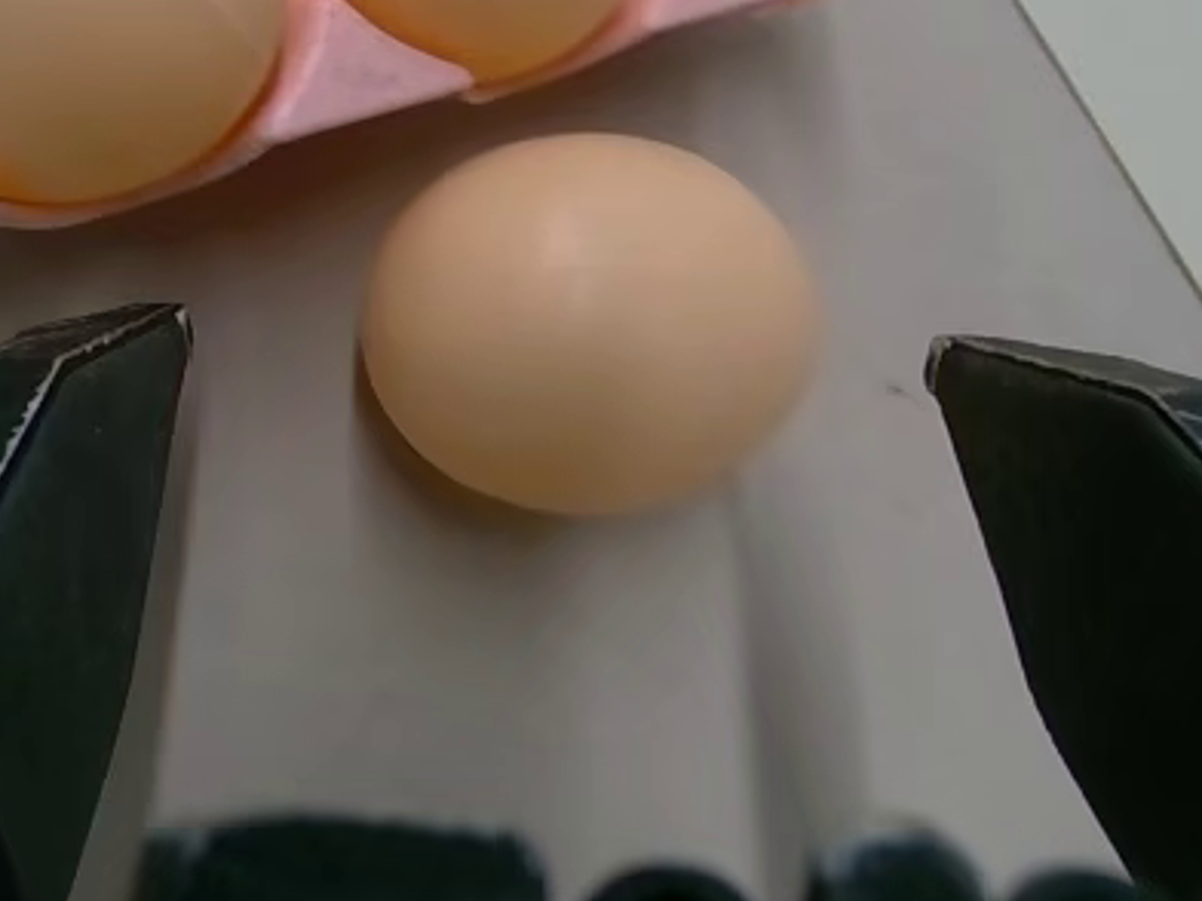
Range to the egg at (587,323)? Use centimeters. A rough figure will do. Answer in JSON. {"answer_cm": 10}
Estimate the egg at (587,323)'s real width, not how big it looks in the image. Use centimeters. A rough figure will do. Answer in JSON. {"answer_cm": 4}
